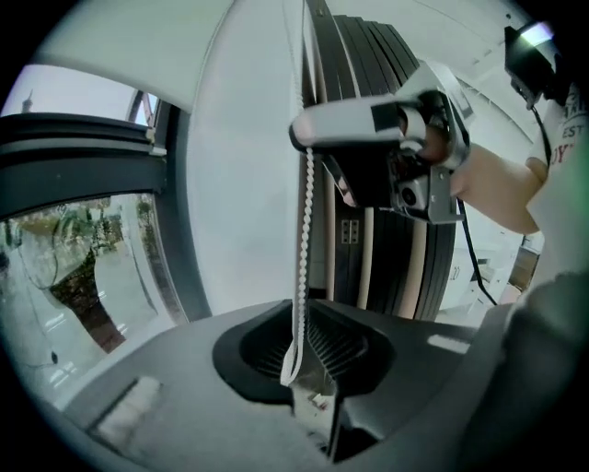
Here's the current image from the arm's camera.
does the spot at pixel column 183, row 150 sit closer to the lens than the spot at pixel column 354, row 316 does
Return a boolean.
false
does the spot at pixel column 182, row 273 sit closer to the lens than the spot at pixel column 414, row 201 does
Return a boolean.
false
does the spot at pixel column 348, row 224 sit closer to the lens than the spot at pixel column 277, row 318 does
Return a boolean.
false
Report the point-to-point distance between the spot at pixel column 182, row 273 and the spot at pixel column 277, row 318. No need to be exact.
A straight line from the spot at pixel column 182, row 273 to the spot at pixel column 277, row 318 would be 38 cm long.
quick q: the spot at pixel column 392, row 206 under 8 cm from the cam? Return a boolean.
false
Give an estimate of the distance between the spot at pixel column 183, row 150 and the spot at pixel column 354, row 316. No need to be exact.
As the crow flies, the spot at pixel column 183, row 150 to the spot at pixel column 354, row 316 is 42 cm.
